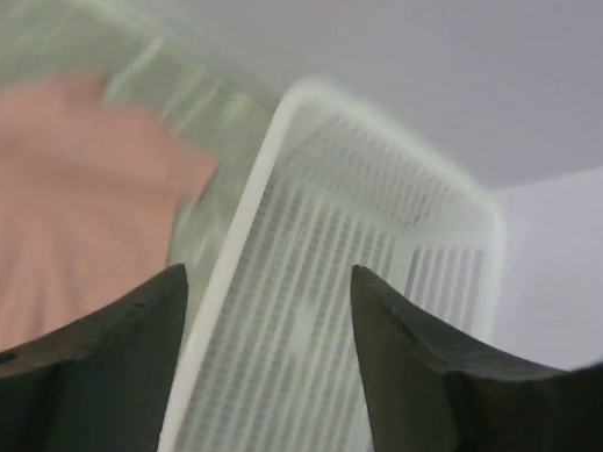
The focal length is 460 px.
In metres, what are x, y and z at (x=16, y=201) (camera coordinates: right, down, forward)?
(-0.210, -0.018, 0.325)

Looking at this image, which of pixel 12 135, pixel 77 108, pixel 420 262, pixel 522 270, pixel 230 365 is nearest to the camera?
pixel 12 135

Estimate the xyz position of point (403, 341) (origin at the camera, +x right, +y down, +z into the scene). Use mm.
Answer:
(19, 21, 86)

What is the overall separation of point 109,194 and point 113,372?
0.304 meters

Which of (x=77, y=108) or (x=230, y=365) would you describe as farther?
(x=230, y=365)

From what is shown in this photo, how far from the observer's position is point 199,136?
0.404 m

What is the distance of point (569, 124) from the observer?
37.5 centimetres

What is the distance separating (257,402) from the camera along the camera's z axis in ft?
1.314

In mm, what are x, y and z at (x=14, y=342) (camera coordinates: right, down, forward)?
(-205, 83, 316)

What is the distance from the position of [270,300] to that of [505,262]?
0.231m

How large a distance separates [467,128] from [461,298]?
163 mm

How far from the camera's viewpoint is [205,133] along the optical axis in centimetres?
40.7

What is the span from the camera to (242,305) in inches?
15.86

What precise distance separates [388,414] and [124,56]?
37.6 cm

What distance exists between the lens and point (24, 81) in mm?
336

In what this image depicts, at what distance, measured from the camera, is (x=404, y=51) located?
1.209 feet

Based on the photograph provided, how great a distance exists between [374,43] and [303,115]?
81mm

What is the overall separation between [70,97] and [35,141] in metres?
0.045

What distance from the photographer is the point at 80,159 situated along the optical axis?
0.351 meters

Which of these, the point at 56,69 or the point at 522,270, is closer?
the point at 56,69

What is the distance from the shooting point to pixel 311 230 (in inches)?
17.57

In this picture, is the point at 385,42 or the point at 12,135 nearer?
the point at 12,135

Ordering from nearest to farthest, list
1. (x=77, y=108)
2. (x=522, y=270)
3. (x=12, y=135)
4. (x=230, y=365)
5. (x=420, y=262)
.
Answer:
(x=12, y=135) < (x=77, y=108) < (x=230, y=365) < (x=522, y=270) < (x=420, y=262)
